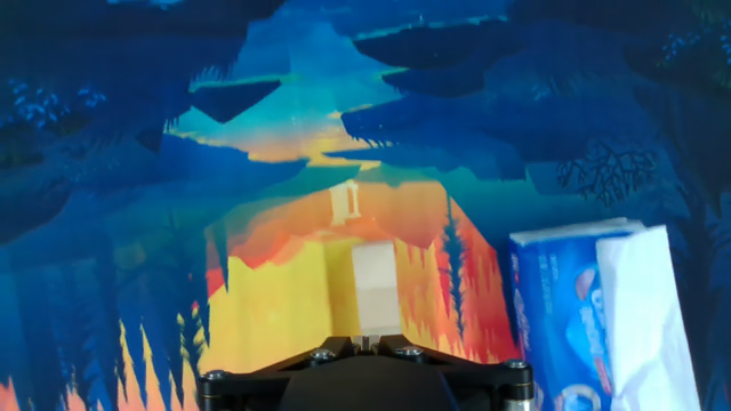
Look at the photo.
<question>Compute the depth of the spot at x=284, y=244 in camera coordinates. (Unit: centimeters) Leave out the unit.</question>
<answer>38.6</answer>
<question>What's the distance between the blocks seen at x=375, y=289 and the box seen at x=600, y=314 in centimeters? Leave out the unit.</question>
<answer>15.3</answer>
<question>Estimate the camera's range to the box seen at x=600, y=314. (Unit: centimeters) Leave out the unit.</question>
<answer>35.0</answer>
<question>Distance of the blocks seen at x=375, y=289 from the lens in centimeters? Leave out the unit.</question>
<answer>36.4</answer>
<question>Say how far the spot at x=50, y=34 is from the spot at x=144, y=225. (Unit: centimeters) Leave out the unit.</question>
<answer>15.0</answer>
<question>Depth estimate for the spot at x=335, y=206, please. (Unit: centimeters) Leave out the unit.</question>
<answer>38.5</answer>
